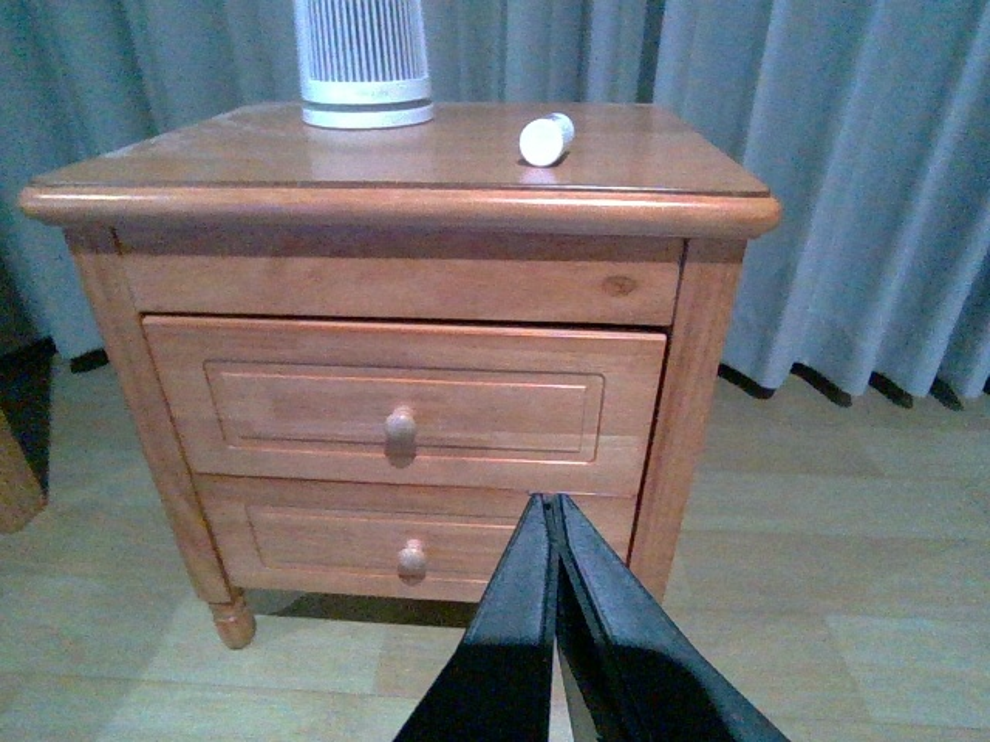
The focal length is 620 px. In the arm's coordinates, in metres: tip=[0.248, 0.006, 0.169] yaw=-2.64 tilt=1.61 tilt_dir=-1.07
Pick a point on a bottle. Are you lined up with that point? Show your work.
Bottle: pixel (546, 139)
Going straight down, the gripper lands: below the image
Gap right in the image ≈ 0.027 m
Gap up in the image ≈ 0.356 m
Image right, in the arm's axes = (cos(yaw), sin(yaw)) = (cos(-2.64), sin(-2.64)) = (-0.877, -0.481)
Image up, in the arm's axes = (-sin(yaw), cos(yaw)) = (0.481, -0.877)
Move = gap right * image right + gap up * image up = 0.027 * (-0.877, -0.481) + 0.356 * (0.481, -0.877) = (0.148, -0.325) m
Goal = tip + move = (0.248, 0.006) + (0.148, -0.325) = (0.396, -0.319) m
Distance to move = sqrt(0.148^2 + (-0.325)^2) = 0.357 m
Lined up (within 0.02 m)? 0.357 >= 0.02, so no
